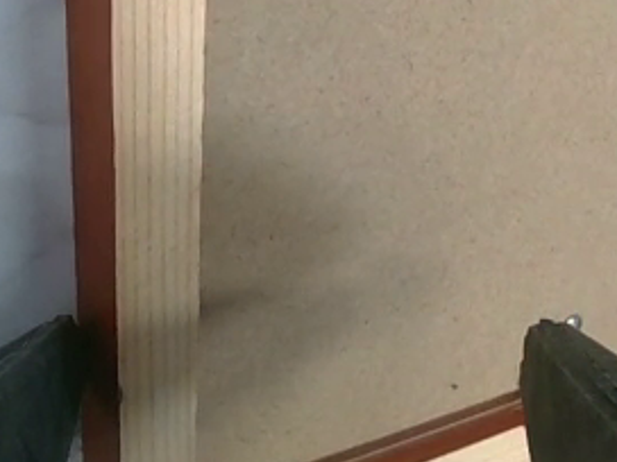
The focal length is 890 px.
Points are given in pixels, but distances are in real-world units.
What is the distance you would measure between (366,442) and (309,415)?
20 millimetres

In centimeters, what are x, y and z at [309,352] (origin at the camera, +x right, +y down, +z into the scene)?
(0.0, 2.4, 17.9)

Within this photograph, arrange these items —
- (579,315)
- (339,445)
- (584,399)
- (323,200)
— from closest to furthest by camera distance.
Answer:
(584,399)
(323,200)
(339,445)
(579,315)

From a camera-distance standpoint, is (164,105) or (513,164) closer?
(164,105)

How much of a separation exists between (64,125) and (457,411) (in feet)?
0.388

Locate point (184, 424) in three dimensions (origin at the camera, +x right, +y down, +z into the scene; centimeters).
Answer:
(-2.1, 3.3, 15.4)

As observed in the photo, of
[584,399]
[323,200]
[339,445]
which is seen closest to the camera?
[584,399]

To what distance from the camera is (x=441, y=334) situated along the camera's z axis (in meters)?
0.199

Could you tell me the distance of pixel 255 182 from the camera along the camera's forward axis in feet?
0.519

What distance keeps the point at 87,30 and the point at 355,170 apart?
0.060 meters

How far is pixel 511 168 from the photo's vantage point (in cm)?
19.4

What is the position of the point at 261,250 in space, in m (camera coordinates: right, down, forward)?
(-0.008, 0.004, 0.164)

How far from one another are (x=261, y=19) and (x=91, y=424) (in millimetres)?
76

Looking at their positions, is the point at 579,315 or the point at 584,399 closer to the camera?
the point at 584,399

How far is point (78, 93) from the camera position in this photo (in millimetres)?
135

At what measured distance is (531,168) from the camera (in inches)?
7.79

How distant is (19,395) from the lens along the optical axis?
0.121 m

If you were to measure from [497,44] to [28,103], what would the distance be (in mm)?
93

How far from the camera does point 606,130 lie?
8.19 inches

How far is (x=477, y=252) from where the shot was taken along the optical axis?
19.7 centimetres

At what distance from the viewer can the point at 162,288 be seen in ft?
0.466

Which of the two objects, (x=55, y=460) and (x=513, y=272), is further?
(x=513, y=272)

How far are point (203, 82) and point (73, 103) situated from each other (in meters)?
0.021
